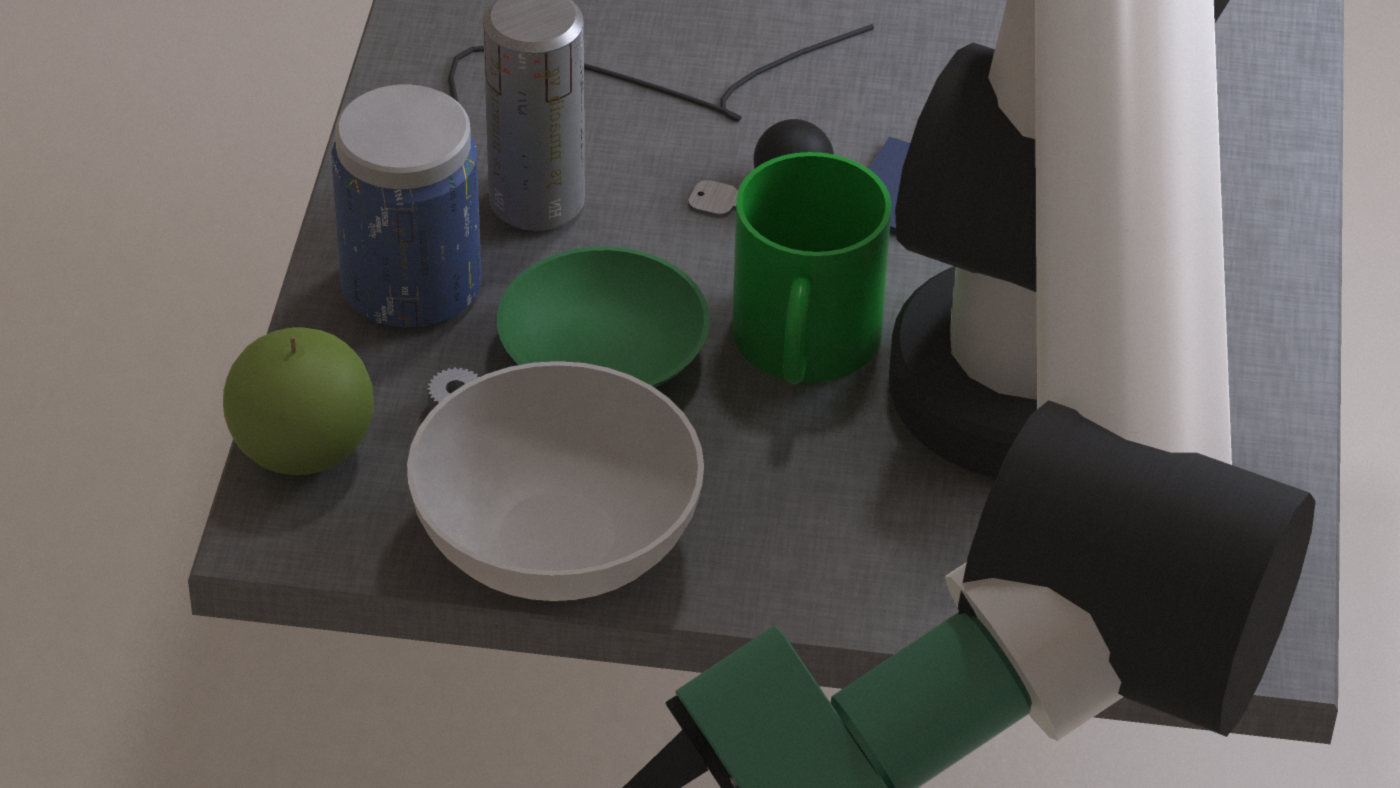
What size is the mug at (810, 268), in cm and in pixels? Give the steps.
Physical size ~ 12.1 cm
Edges: (806, 381), (815, 152)
Size in the image = sqrt((815 - 806)**2 + (381 - 152)**2) = 229 px
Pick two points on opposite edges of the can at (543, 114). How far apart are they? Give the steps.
Physical size ~ 5.2 cm
Edges: (486, 115), (583, 114)
Size in the image = sqrt((583 - 486)**2 + (115 - 114)**2) = 97 px
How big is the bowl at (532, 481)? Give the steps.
Physical size ~ 14.6 cm
Edges: (408, 481), (702, 481)
Size in the image = 702 - 408 = 294 px
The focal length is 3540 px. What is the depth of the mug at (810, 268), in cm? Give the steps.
Distance = focal length * physical size / size in the image = 3540 * 12.1 / 229 = 187.0 cm
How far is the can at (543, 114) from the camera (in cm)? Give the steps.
Distance = focal length * physical size / size in the image = 3540 * 5.2 / 97 = 189.8 cm
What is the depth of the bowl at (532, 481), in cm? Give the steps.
Distance = focal length * physical size / size in the image = 3540 * 14.6 / 294 = 175.8 cm
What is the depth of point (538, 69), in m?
1.864
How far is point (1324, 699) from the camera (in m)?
1.721
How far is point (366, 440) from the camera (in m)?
1.834
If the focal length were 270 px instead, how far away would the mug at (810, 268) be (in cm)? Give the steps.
Distance = focal length * physical size / size in the image = 270 * 12.1 / 229 = 14.3 cm
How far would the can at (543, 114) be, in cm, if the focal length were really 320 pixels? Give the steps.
Distance = focal length * physical size / size in the image = 320 * 5.2 / 97 = 17.2 cm
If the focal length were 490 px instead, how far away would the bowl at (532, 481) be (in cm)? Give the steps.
Distance = focal length * physical size / size in the image = 490 * 14.6 / 294 = 24.3 cm
